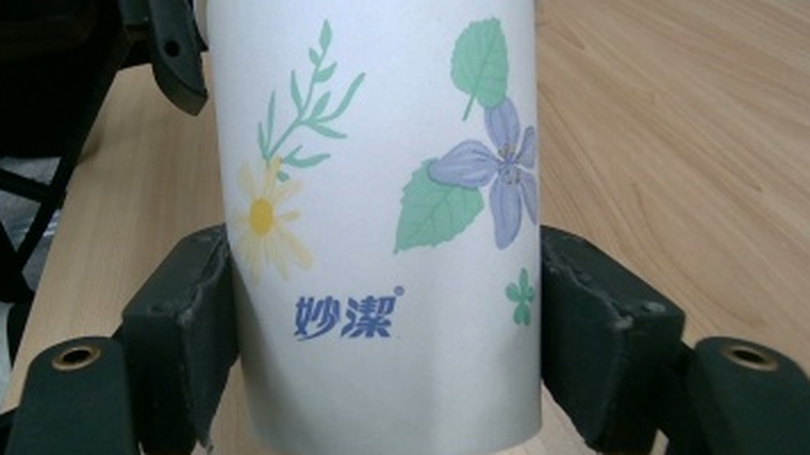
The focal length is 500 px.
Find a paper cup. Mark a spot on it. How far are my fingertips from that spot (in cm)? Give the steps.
Where the fingertips would meet: pixel (377, 262), depth ~ 11.2 cm
Paper cup: pixel (374, 69), depth ~ 7.2 cm
Forward = object depth - fingertip depth = 7.2 - 11.2 = -4.0 cm
Right of the fingertips ~ -0.4 cm
Down from the fingertips ~ -3.0 cm
Total distance = sqrt(forward**2 + right**2 + down**2) = sqrt((-4.0)**2 + (-0.4)**2 + (-3.0)**2) = 5.0 cm
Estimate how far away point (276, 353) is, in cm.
8.1
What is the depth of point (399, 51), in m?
0.071
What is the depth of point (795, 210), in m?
0.259
